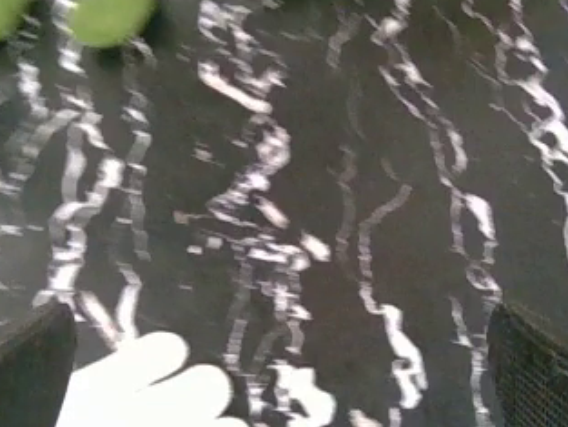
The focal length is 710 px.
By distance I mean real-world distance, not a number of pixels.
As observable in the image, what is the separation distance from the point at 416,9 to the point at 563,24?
0.09 m

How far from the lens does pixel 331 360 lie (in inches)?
13.87

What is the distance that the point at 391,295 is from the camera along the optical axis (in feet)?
1.18

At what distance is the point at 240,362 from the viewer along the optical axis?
36.5 cm

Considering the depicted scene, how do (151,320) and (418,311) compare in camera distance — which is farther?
(151,320)

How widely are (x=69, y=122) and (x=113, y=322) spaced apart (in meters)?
0.15

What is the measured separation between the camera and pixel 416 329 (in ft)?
1.14

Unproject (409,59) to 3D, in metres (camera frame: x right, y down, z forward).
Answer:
(0.074, -0.091, 0.422)

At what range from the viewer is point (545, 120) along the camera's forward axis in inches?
14.92

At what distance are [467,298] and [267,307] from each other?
0.10 metres

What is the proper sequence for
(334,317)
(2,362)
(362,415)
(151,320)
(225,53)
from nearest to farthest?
(2,362), (362,415), (334,317), (151,320), (225,53)

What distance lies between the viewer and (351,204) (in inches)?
15.31

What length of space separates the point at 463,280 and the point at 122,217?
20.3 cm

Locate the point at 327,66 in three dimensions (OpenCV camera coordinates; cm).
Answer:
(2.7, -9.0, 43.7)

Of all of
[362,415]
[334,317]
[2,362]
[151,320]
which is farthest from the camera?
[151,320]

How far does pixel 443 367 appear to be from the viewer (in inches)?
13.19

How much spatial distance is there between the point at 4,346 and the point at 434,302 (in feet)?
0.88

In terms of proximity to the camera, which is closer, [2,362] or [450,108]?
[2,362]

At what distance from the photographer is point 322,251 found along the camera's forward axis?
1.248 ft

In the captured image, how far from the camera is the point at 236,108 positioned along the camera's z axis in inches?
17.41

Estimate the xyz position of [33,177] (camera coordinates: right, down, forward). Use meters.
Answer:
(-0.162, -0.023, 0.463)

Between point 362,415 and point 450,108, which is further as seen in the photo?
point 450,108

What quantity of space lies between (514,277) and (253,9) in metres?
0.25
